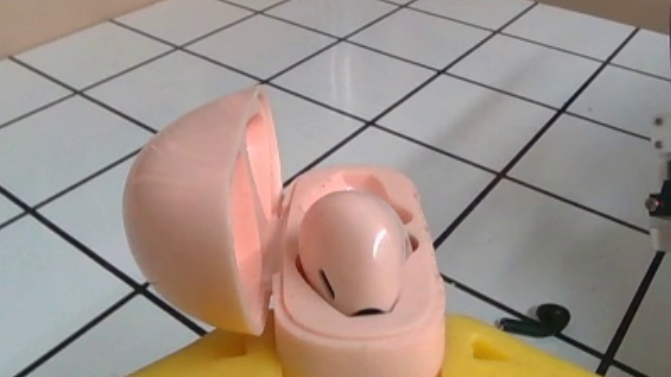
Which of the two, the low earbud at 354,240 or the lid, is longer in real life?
The lid
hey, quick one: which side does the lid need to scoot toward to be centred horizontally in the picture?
Right
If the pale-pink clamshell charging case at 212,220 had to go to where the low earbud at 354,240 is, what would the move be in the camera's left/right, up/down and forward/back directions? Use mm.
Right by 15 millimeters, down by 3 millimeters and forward by 5 millimeters
